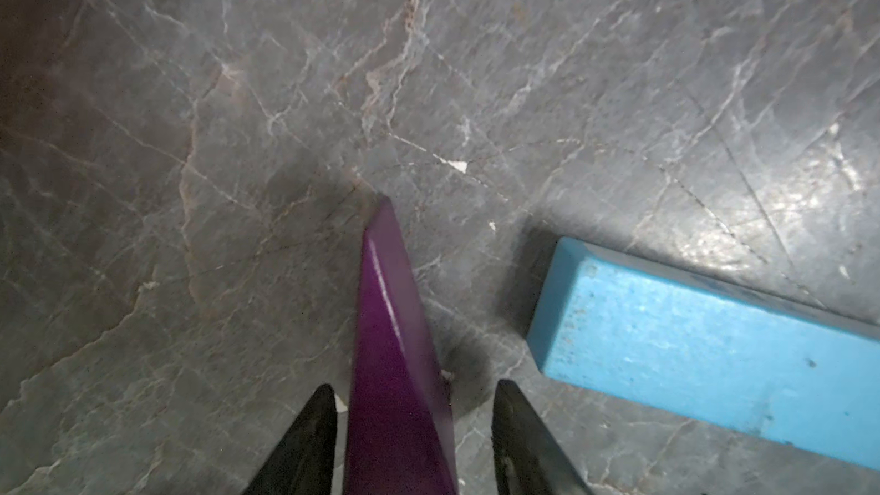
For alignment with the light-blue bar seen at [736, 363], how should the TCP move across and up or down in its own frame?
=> 7.0 centimeters to the right and 2.1 centimeters up
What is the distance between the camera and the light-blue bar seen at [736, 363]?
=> 8.1 centimeters
